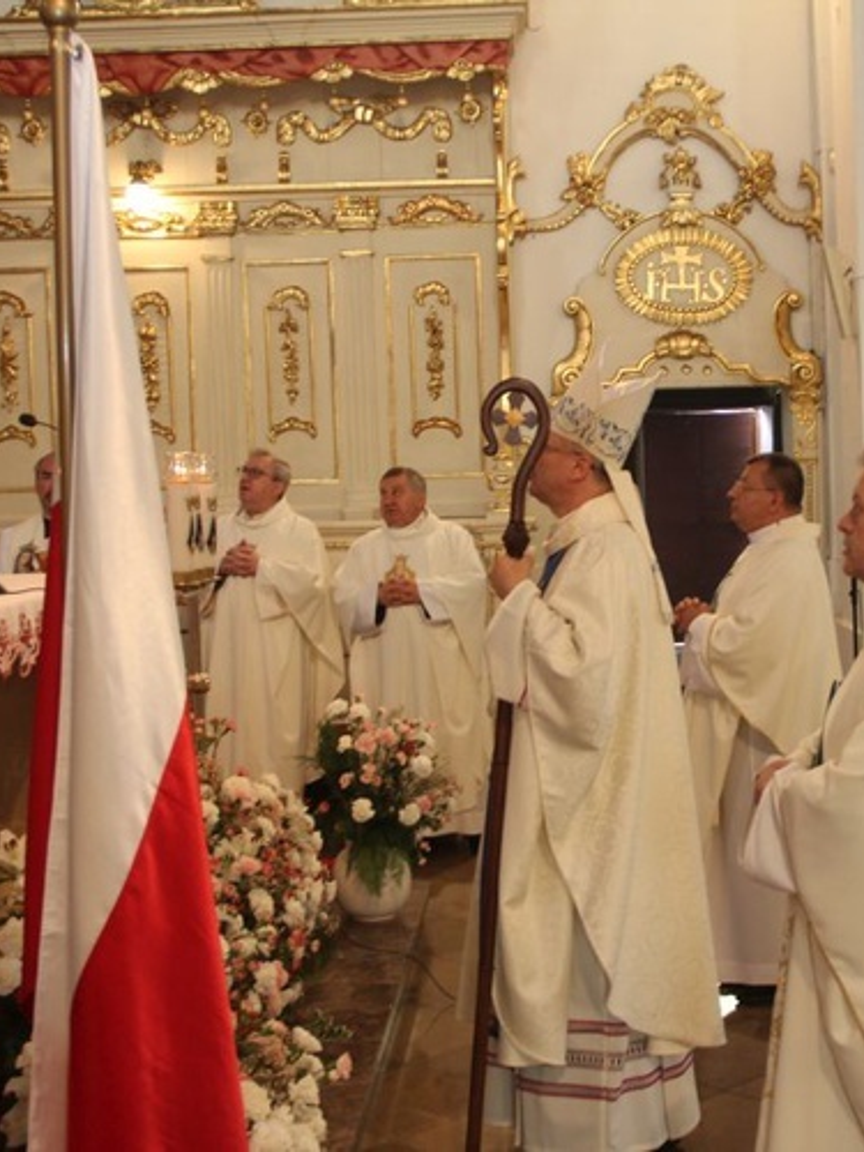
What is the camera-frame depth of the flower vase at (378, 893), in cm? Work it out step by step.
Edges: (336, 886), (413, 886)
Real size across the line of sight ≈ 27.8 cm
Apparent size = 413 - 336 = 77 px
Focal length ≈ 1560 px
Depth = focal length * real size / apparent size = 1560 * 27.8 / 77 = 563.2 cm
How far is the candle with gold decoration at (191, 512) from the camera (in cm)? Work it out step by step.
Edges: (191, 451), (191, 588)
Real size across the line of sight ≈ 34.3 cm
Apparent size = 588 - 451 = 137 px
Depth = focal length * real size / apparent size = 1560 * 34.3 / 137 = 390.6 cm
